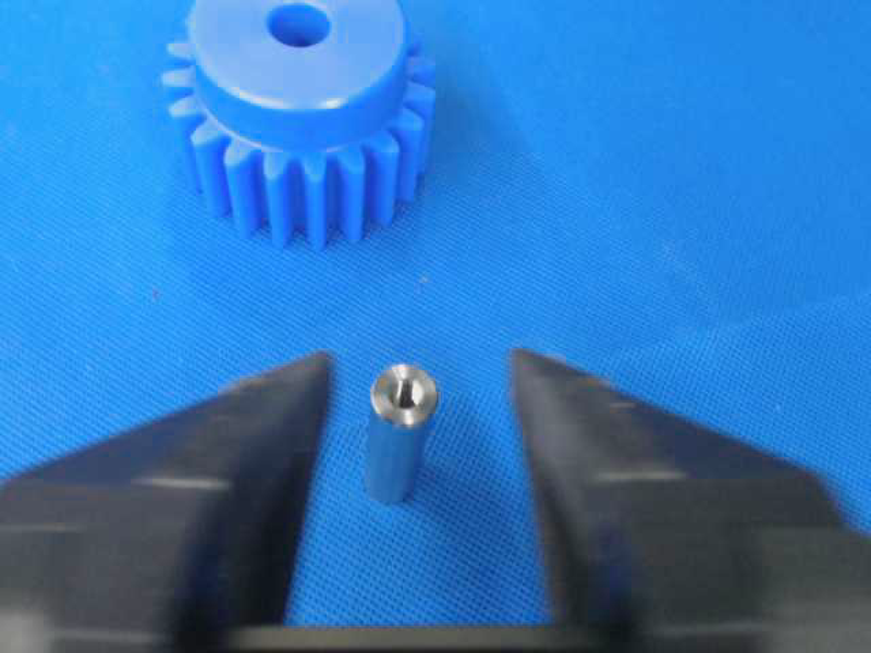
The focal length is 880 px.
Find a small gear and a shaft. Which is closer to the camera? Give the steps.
Small gear: pixel (301, 116), depth ~ 19.4 cm
Shaft: pixel (399, 431), depth ~ 15.3 cm
Comparison: 15.3 < 19.4
Closer to the camera: shaft
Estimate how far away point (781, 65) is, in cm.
26.6
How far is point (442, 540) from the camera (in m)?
0.19
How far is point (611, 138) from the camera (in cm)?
24.7
